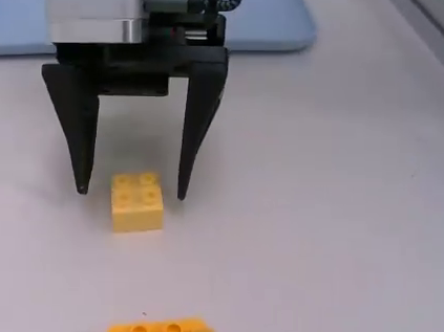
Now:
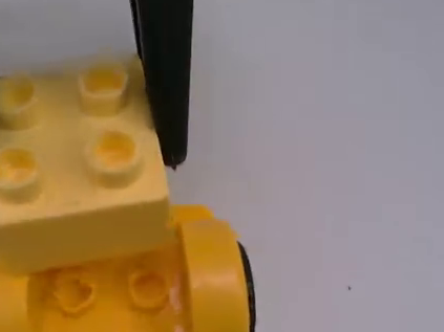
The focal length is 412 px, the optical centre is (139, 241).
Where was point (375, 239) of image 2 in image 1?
out of view
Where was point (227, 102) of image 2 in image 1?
[217, 251]
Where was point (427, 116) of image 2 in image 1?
[334, 263]
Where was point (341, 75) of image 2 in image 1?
[285, 235]
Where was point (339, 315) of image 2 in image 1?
out of view
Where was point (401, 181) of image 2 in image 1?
[317, 303]
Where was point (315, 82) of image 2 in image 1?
[269, 239]
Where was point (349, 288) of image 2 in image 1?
out of view
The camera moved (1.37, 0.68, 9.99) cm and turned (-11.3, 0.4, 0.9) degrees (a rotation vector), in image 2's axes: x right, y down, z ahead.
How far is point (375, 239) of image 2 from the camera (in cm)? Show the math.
Same point in image 1: out of view, so can't triangulate
Depth ~ 12.0 cm
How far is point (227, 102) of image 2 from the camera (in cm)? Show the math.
Same point in image 1: (217, 251)
Lens distortion: small
Corrected for the turn = (217, 251) rotated by (11.3, -0.4, -0.9) degrees = (215, 168)
Disparity in y = 168 - 102 = 66 px
Pixels from centre = 168 - 241 = -73 px
Depth = (focal length * move down - pixels from centre * move ahead) / disparity = (412 * 0.68 - (-73) * 9.99) / 66 = (280.16 - (-729.27)) / 66 = 1009.43 / 66 = 15.3 cm
